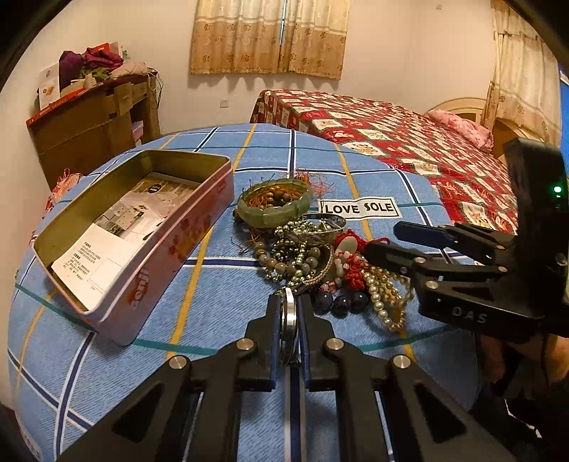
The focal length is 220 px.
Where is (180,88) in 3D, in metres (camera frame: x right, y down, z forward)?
(-0.995, -1.466, 1.474)

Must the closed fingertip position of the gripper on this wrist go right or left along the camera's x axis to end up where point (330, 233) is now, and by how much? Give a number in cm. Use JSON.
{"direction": "right", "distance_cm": 3.4}

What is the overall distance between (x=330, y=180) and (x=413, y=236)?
134 mm

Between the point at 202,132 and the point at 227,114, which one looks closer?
the point at 202,132

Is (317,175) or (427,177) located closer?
(317,175)

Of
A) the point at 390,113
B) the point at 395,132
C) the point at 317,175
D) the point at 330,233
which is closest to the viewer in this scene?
the point at 330,233

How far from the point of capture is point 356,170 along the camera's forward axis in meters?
0.291

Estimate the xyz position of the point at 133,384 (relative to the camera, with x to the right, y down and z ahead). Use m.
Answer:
(-0.097, 0.088, 0.091)

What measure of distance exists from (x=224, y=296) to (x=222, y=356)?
0.087 meters

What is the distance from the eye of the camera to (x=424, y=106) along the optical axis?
5.675 feet

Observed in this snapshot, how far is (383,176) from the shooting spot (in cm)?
27.4

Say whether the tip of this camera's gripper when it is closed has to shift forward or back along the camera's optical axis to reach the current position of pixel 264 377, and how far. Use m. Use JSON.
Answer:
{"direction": "back", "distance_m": 0.070}

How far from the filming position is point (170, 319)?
0.133 meters

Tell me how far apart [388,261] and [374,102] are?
1675 mm

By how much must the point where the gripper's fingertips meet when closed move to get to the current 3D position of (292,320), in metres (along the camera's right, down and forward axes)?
(0.003, 0.002, -0.028)

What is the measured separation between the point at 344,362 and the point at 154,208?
0.240 meters

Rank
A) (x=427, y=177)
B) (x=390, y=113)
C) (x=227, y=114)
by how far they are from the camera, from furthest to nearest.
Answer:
(x=227, y=114) > (x=390, y=113) > (x=427, y=177)

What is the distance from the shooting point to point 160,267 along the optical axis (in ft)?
0.456

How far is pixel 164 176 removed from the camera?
251 millimetres

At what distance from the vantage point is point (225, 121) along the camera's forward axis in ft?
6.261

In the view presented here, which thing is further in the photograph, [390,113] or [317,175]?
[390,113]

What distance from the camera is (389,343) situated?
12.8cm

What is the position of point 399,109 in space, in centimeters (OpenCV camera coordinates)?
(87.6, -106.1, 130.2)

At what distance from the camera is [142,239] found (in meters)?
0.181

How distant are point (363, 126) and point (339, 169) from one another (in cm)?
38.1

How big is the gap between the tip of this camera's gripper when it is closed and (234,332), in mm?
41

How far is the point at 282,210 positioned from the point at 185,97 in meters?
2.181
